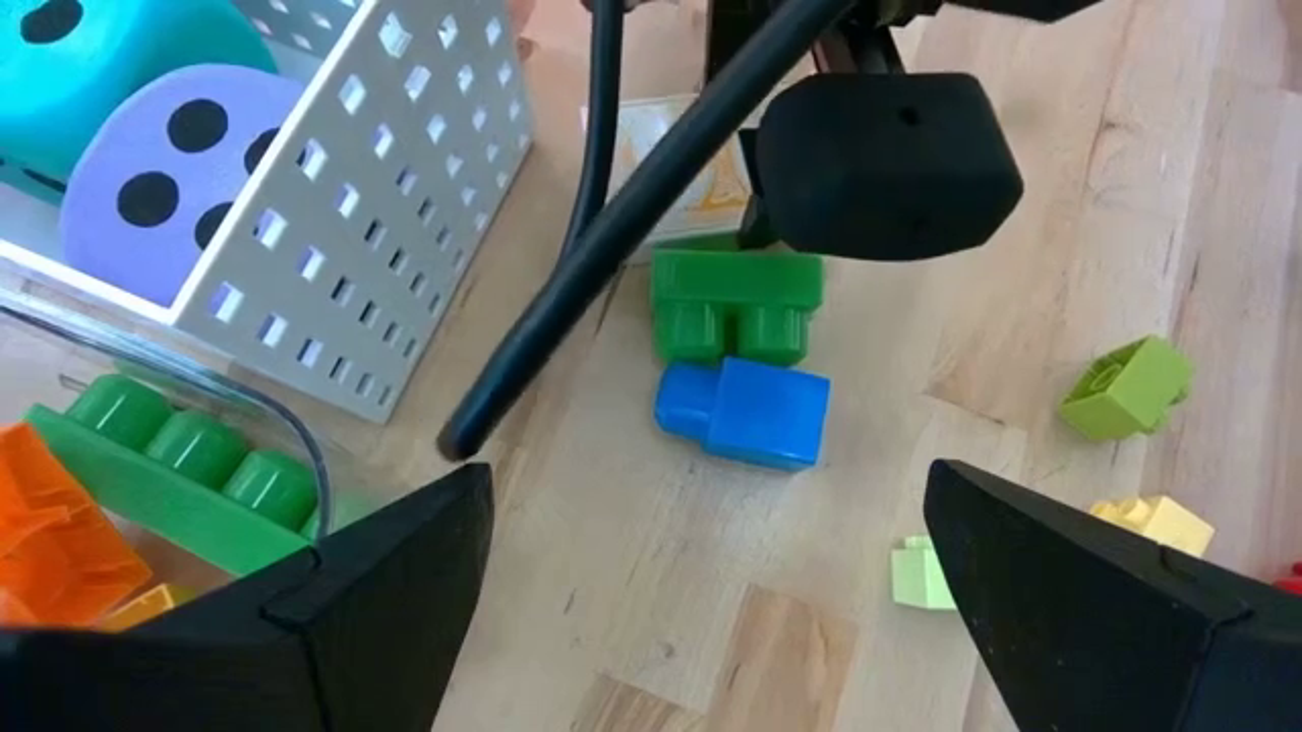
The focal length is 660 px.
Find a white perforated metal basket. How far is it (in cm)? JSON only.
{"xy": [318, 287], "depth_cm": 18.0}
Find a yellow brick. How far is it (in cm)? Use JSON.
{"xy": [1160, 519], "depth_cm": 22.2}
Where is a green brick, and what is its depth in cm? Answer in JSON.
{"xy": [735, 297], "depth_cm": 24.4}
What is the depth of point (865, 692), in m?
0.234
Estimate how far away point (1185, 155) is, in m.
0.294
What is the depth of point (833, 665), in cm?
23.7
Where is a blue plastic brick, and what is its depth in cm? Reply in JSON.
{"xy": [747, 407], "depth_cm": 22.8}
